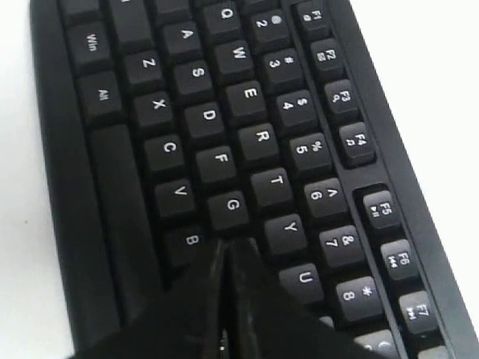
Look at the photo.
Relative move from jaws to the keyboard seen at (201, 120) in inches?
left by 0.4 inches, up by 1.5 inches, forward by 2.3 inches

The long space bar seen at (122, 202): how far in front of the fingers, along the direction the hand points in inches?
1.6 inches

what's the side-to-side gap from the fingers to the long space bar seen at (122, 202)
In inches, please.
left by 1.6 inches

